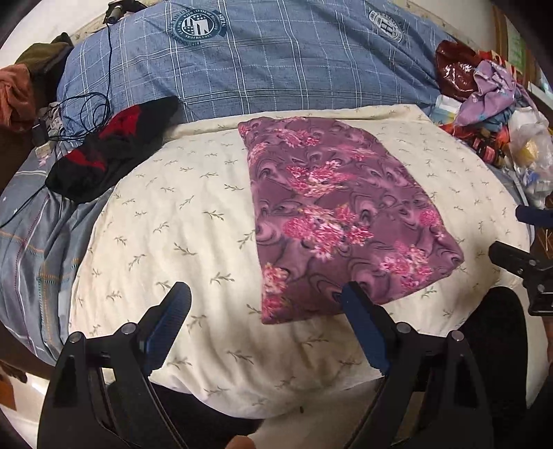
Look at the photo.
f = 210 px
| the spot at (244,309) depth (from camera) | 16.8 cm |
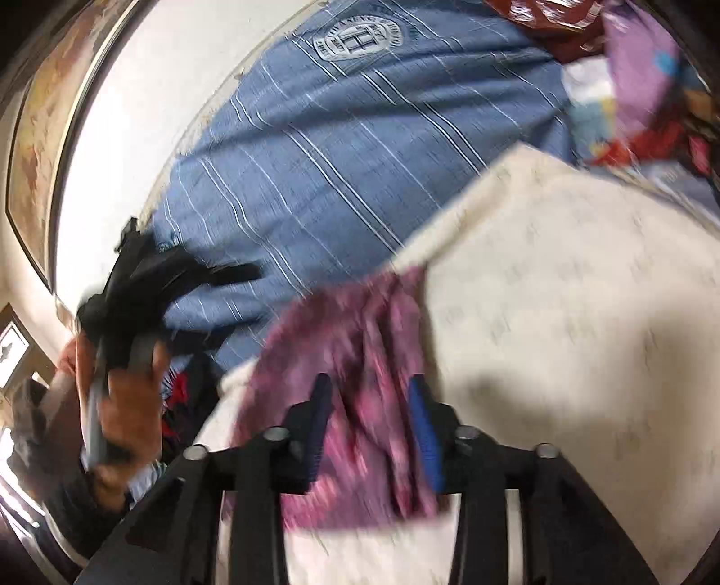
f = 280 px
| the spot at (222,207) depth (from camera) | 39.3 cm |
